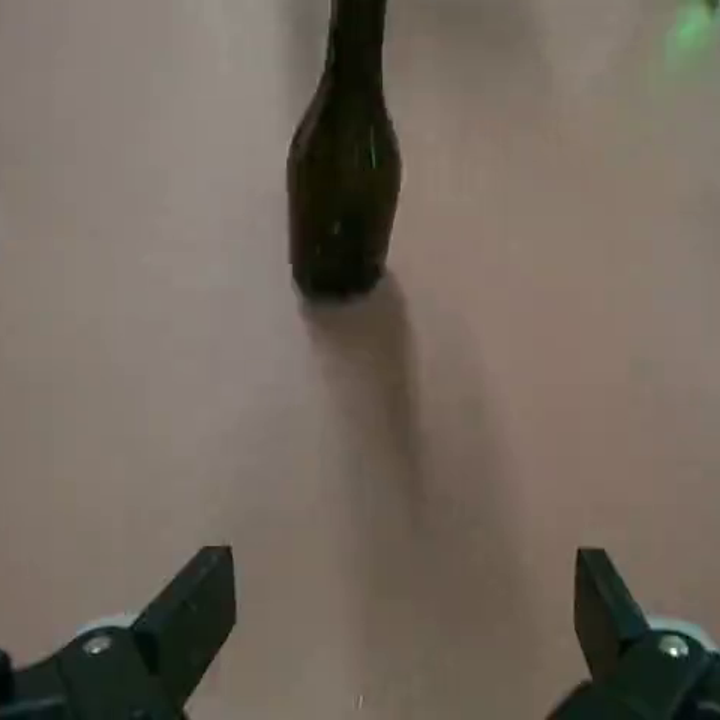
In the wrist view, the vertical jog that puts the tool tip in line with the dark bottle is 6.1 in up.
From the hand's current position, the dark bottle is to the left.
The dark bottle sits 15.6 in from the camera.
